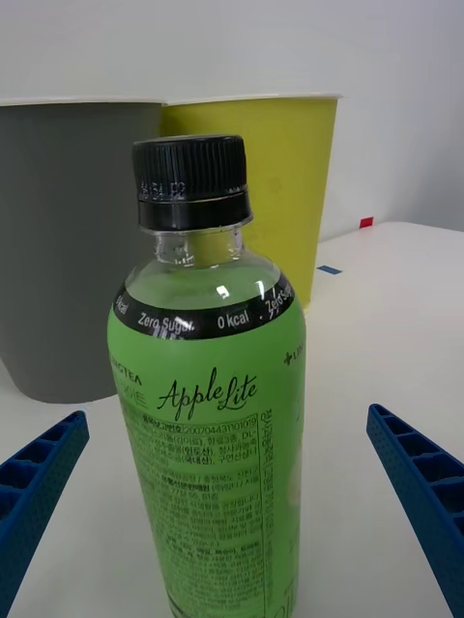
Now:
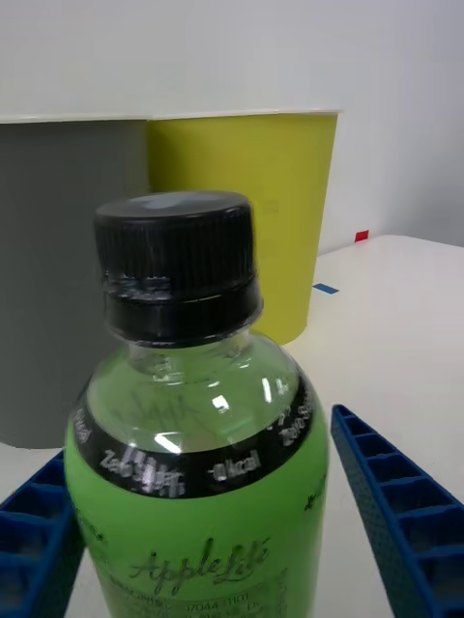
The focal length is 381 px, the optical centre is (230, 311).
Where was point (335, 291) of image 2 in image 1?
[339, 271]
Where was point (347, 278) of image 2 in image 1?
[350, 260]
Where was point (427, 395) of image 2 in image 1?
[420, 359]
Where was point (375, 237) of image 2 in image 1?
[379, 223]
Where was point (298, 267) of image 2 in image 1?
[300, 243]
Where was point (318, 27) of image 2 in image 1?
[322, 18]
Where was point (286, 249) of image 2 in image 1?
[289, 225]
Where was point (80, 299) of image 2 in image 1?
[104, 263]
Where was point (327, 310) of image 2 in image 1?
[329, 288]
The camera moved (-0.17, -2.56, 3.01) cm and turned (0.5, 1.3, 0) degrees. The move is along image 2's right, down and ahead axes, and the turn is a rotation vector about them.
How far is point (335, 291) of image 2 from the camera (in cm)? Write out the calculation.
In image 1: (339, 271)
Lens distortion: small
Corrected for the turn = (339, 271) rotated by (-0.5, -1.3, 0) degrees = (330, 275)
Disparity in y = 275 - 291 = -16 px
Pixels from centre = 275 - 311 = -36 px
Depth = (focal length * move down - pixels from centre * move ahead) / disparity = (381 * (-2.56) - (-36) * 3.01) / (-16) = (-975.36 - (-108.36)) / (-16) = -867 / (-16) = 54.2 cm
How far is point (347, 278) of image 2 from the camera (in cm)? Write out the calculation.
In image 1: (350, 260)
Lens distortion: small
Corrected for the turn = (350, 260) rotated by (-0.5, -1.3, 0) degrees = (340, 264)
Disparity in y = 264 - 278 = -14 px
Pixels from centre = 264 - 311 = -47 px
Depth = (focal length * move down - pixels from centre * move ahead) / disparity = (381 * (-2.56) - (-47) * 3.01) / (-14) = (-975.36 - (-141.47)) / (-14) = -833.89 / (-14) = 59.6 cm
